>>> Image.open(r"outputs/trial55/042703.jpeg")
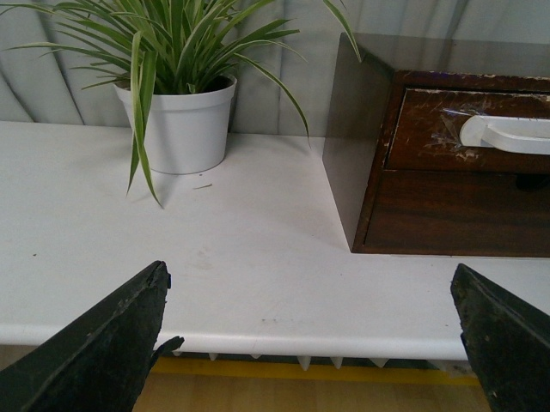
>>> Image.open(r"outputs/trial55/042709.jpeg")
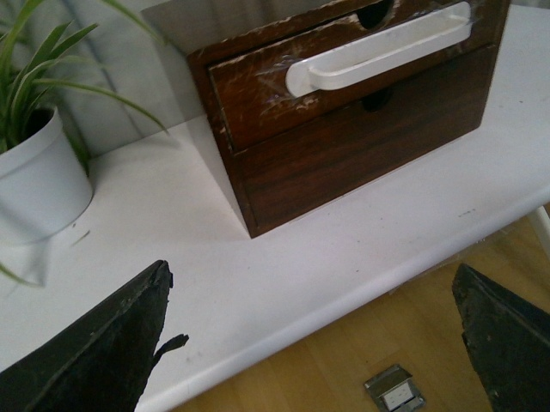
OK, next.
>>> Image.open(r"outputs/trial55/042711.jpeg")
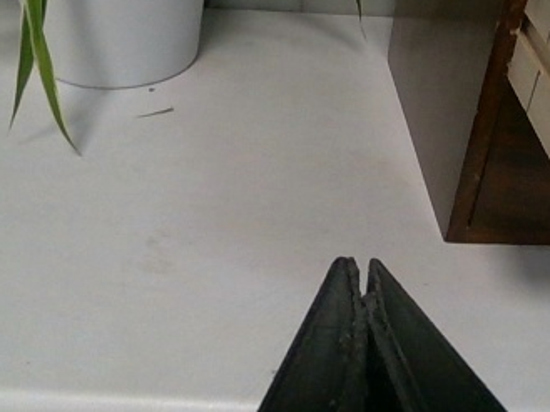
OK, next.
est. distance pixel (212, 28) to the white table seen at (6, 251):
338 millimetres
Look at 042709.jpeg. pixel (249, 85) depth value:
281 millimetres
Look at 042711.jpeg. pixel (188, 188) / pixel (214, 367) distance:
148 millimetres
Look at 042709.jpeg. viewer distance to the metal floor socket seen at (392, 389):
873 millimetres
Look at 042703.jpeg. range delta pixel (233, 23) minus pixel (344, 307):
127 millimetres
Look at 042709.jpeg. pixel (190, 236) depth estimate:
416 millimetres
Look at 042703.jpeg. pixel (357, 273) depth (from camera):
379 millimetres
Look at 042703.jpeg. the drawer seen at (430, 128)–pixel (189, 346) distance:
295 millimetres
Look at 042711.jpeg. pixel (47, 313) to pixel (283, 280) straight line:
126 millimetres
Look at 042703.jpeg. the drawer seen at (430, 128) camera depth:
316 millimetres
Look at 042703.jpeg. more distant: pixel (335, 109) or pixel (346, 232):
pixel (335, 109)
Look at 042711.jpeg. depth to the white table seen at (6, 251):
390 millimetres
